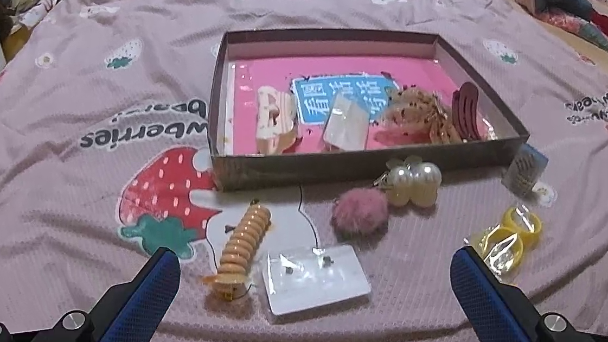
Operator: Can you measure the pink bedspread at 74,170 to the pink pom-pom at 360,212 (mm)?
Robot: It comes to 264 mm.
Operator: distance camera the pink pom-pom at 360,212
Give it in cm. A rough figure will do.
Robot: Around 22 cm.
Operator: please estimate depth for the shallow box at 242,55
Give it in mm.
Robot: 410 mm or so.
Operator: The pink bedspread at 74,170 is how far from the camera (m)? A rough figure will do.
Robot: Its depth is about 0.26 m.
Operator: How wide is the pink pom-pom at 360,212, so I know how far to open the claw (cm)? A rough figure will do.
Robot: About 4 cm.
